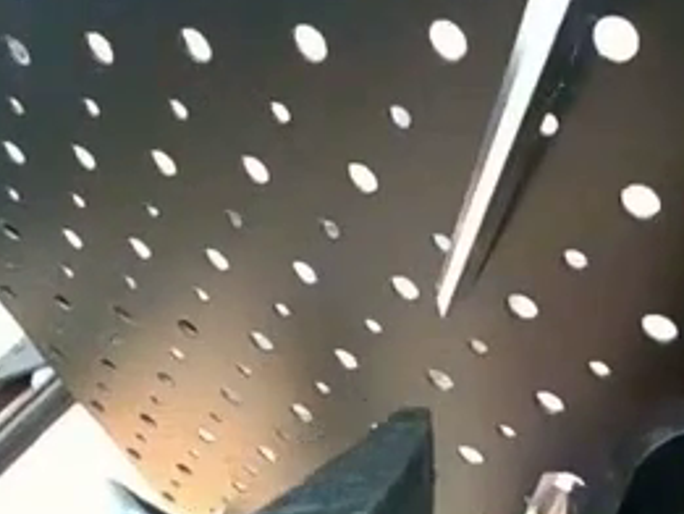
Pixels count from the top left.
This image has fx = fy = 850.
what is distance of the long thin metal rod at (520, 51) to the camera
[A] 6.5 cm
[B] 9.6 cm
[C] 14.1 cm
[B]
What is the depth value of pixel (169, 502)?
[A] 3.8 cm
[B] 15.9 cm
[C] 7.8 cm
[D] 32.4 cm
[D]
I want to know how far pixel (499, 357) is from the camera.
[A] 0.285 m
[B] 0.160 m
[B]
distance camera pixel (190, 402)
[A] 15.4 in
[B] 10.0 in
[B]
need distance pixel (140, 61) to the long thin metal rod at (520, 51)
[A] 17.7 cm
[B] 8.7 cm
[B]
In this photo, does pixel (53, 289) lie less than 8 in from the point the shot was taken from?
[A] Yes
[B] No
[B]
